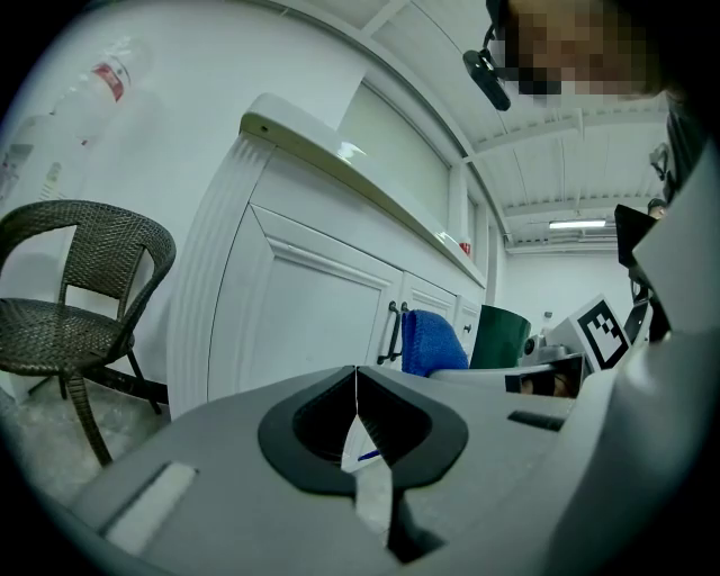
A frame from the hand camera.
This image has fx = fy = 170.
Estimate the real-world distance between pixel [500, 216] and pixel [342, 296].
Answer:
around 3982 millimeters
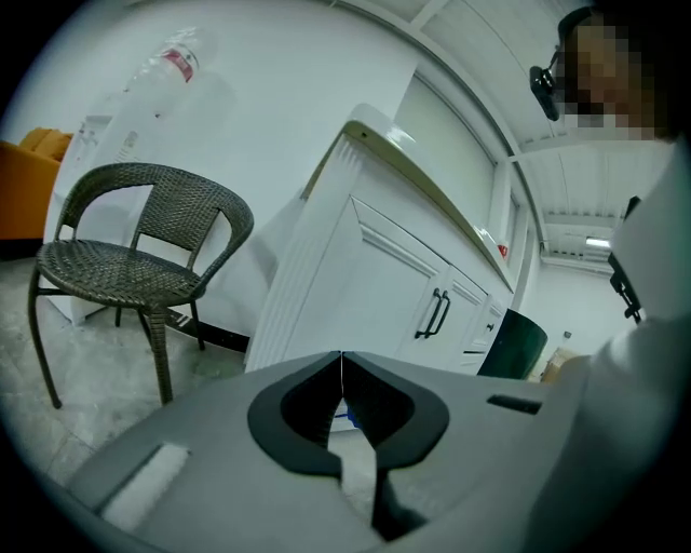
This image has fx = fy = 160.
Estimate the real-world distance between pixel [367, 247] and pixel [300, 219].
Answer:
around 116 millimeters
